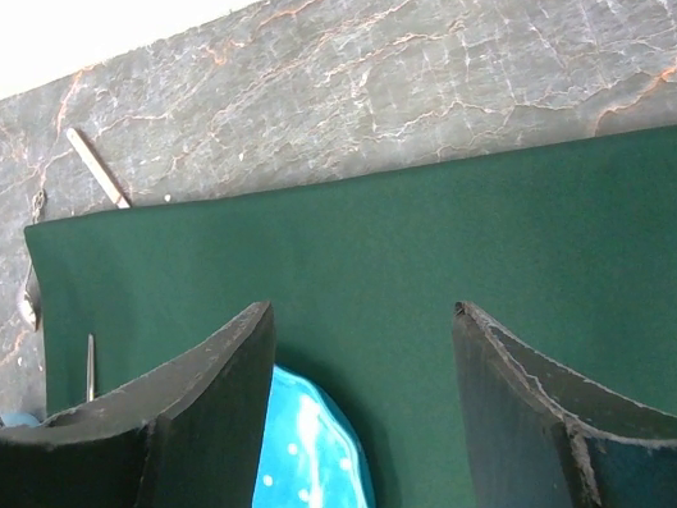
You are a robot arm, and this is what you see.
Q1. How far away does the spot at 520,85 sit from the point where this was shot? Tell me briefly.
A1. The estimated depth of the spot at 520,85 from the camera is 32.8 centimeters.

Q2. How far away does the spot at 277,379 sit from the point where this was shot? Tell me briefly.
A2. From where the picture was taken, the spot at 277,379 is about 40.9 centimeters away.

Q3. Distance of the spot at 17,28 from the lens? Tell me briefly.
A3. The camera sees the spot at 17,28 at a depth of 57.2 centimeters.

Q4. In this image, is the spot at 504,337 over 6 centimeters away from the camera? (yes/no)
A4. Yes.

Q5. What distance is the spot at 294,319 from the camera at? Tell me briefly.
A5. Relative to the camera, the spot at 294,319 sits at a depth of 41.9 centimeters.

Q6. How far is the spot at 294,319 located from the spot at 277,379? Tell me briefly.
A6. The distance from the spot at 294,319 to the spot at 277,379 is 4.6 centimeters.

